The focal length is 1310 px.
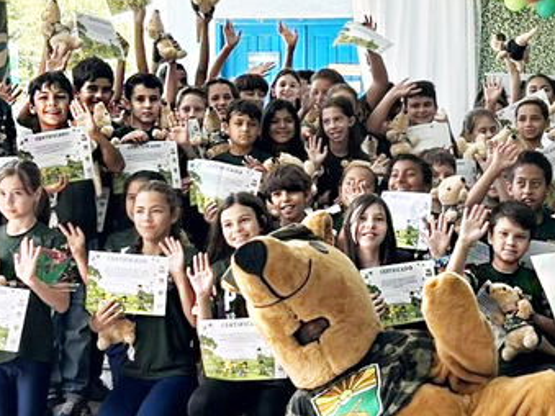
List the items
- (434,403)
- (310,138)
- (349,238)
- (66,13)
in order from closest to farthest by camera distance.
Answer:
(434,403), (349,238), (310,138), (66,13)

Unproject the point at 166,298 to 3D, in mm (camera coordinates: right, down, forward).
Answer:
(-401, 332, 4821)

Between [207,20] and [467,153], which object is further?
[207,20]

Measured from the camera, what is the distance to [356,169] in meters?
4.89

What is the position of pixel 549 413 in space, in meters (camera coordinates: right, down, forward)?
(0.74, 0.56, 3.50)

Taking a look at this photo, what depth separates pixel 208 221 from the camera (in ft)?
16.2

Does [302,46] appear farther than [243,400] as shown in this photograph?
Yes

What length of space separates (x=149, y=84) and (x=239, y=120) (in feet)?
1.45

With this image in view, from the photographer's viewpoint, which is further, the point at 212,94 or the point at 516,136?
the point at 212,94

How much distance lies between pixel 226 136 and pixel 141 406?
1.39 m

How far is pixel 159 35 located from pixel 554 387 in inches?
135

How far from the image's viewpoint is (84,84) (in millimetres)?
5440

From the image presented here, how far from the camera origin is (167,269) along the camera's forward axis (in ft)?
15.5

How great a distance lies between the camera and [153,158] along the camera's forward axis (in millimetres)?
5249

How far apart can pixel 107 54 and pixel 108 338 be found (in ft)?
5.38

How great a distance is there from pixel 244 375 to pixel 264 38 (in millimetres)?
9891

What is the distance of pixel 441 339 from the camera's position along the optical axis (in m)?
3.66

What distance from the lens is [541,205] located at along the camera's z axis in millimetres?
4785

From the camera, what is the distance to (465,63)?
1285 cm

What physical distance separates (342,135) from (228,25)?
1.40m

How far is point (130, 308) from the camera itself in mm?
4776

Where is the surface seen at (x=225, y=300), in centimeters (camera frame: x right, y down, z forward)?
(-18, 32, 462)

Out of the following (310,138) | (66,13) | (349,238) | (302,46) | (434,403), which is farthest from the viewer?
(66,13)
